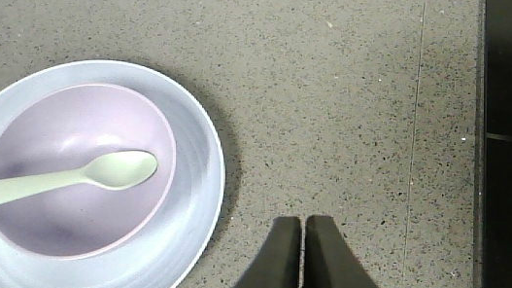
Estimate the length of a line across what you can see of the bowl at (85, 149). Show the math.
Physical span ~ 13.2 cm
Opposite edges: (85, 85), (85, 256)
Span in the image = 256 - 85 = 171 px
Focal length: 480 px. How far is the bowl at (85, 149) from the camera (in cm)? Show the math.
Distance = focal length * physical span / span in the image = 480 * 13.2 / 171 = 37.1 cm
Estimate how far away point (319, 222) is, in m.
0.122
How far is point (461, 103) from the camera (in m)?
0.443
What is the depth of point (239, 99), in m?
0.436
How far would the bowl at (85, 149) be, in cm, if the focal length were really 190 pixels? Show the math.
Distance = focal length * physical span / span in the image = 190 * 13.2 / 171 = 14.7 cm
